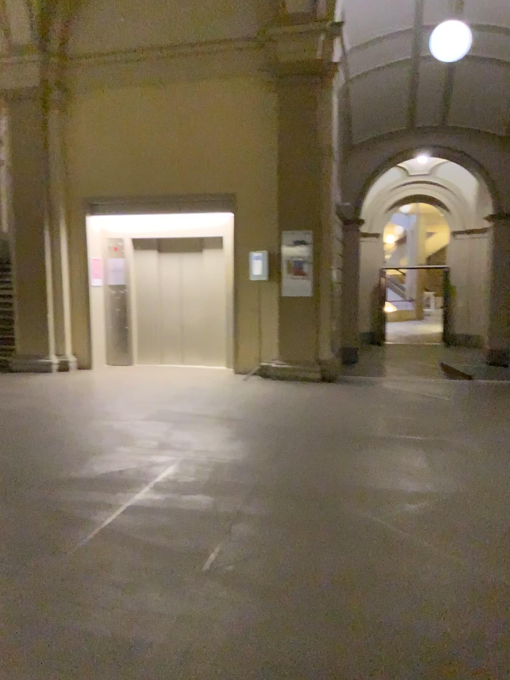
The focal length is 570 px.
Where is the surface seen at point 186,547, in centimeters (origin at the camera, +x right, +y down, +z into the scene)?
(-35, 111, 292)

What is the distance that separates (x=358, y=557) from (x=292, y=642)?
29.5 inches

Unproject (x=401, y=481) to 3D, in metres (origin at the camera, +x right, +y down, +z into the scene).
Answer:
(1.01, 1.02, 3.88)

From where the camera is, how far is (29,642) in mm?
2174

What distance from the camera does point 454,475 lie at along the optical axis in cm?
399

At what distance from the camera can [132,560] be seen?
278 cm

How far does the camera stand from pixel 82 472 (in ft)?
13.2

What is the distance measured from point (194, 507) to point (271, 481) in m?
0.67

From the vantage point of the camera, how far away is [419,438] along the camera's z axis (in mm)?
4875

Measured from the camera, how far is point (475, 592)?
8.20ft

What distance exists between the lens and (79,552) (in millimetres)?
2863

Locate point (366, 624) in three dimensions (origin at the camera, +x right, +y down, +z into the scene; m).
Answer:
(0.45, 1.17, 2.28)

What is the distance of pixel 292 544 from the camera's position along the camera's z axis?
295 centimetres

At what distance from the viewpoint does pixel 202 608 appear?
2385 mm

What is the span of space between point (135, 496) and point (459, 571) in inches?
76.9
